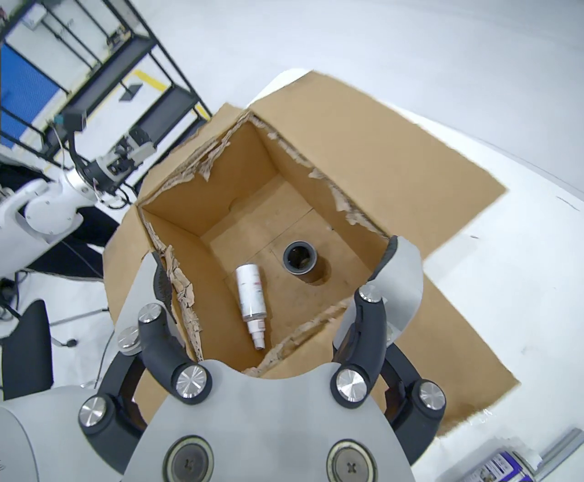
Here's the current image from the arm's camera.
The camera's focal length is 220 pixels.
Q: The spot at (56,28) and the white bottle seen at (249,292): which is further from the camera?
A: I think the spot at (56,28).
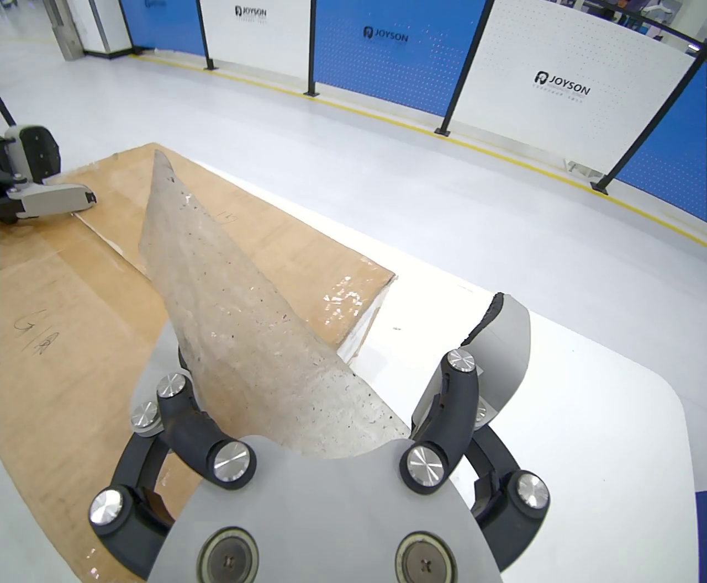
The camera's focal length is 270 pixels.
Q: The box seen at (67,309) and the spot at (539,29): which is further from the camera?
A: I think the spot at (539,29).
